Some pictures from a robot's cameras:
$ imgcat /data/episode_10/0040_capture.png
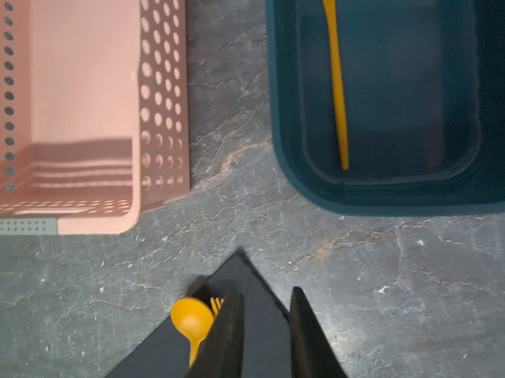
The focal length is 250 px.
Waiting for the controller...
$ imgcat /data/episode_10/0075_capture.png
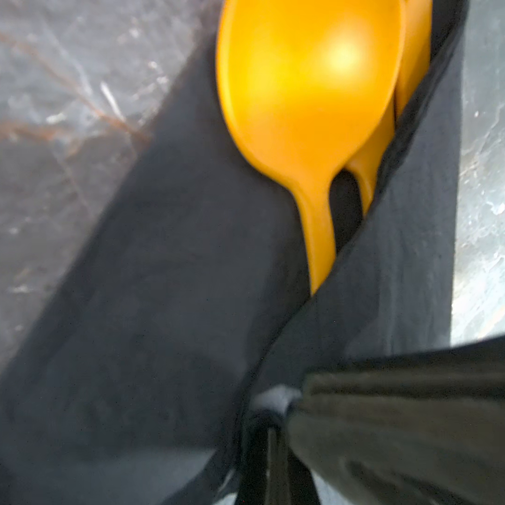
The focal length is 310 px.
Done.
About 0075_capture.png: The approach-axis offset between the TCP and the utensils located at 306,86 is 0.013 m.
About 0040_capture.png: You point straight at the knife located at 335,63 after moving 0.061 m right and 0.065 m up.
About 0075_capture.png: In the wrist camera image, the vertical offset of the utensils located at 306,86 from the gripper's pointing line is 0.090 m up.
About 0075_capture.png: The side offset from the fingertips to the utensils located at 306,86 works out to 0.008 m right.
